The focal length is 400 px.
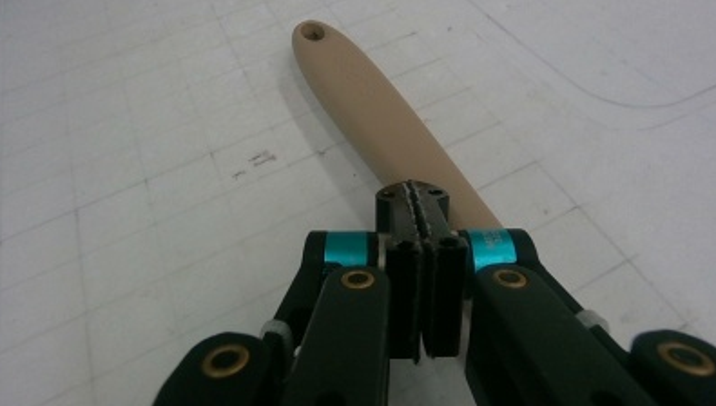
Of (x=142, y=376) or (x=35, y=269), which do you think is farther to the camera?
(x=35, y=269)

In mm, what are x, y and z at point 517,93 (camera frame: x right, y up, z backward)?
(58, 40, -141)

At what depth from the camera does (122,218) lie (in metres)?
0.129

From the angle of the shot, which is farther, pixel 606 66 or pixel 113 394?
pixel 606 66

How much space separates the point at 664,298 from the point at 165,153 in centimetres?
15.9

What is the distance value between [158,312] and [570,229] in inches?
4.68

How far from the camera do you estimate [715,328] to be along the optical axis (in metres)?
0.094

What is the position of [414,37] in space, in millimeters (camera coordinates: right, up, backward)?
(23, 69, -163)

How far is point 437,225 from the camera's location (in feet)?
0.256

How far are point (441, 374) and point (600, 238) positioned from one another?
6.0 centimetres

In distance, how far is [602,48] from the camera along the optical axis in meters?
0.149

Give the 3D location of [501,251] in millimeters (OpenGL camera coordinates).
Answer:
(27, -9, -74)

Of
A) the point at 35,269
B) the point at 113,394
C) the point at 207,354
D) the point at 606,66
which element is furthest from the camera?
the point at 606,66

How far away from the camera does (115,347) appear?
10.7cm

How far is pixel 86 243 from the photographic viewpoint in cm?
12.5

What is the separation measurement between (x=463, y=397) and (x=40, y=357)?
11.2cm

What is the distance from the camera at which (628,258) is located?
105 mm

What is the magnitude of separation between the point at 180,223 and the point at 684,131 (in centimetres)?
16.5

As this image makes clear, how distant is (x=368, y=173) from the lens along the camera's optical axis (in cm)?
12.6

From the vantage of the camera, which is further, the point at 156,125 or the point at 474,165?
the point at 156,125

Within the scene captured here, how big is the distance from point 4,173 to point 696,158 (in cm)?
23.5

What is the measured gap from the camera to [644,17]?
0.156m

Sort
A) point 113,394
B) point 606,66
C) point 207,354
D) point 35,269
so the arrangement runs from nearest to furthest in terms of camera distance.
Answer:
1. point 207,354
2. point 113,394
3. point 35,269
4. point 606,66
